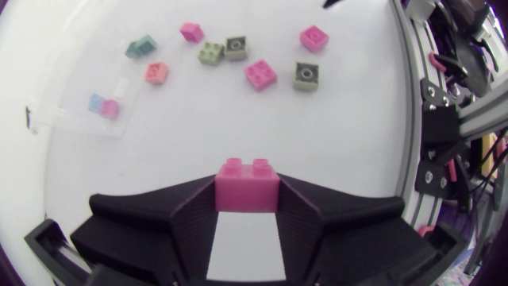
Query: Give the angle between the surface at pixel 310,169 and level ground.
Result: 0 degrees
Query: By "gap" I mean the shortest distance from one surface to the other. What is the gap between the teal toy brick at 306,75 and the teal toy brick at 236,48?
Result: 70 millimeters
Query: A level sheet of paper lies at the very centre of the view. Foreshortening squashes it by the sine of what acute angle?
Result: 78 degrees
